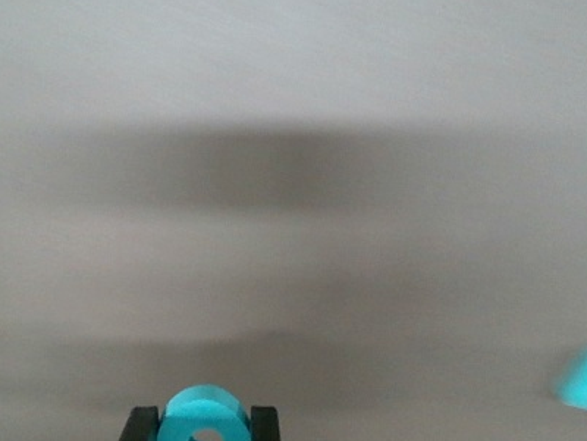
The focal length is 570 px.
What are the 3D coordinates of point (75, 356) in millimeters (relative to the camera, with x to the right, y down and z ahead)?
(-86, 54, 216)

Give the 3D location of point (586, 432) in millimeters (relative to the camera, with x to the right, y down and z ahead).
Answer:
(116, 84, 236)

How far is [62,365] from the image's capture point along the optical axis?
0.712 feet

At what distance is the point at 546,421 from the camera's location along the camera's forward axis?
0.234 metres

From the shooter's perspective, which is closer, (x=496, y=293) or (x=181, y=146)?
(x=181, y=146)

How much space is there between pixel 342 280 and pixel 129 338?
0.279 feet

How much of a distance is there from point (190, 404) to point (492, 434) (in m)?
0.143

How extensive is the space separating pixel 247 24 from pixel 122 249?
9.2 cm

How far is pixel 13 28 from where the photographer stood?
0.186 meters

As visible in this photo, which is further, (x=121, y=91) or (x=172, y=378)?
(x=172, y=378)

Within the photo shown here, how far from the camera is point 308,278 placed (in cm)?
21.4

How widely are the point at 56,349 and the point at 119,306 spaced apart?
0.105 feet

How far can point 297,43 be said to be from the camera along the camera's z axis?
0.193 metres

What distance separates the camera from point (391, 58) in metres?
0.196

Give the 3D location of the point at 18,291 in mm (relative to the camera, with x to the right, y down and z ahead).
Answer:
(-106, 27, 208)

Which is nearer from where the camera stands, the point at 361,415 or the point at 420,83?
the point at 420,83

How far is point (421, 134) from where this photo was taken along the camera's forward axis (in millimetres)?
203

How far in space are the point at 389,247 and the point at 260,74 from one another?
3.06 inches

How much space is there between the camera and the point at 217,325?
0.217 m

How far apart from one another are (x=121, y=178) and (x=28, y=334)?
2.90 inches

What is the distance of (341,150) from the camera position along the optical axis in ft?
0.666
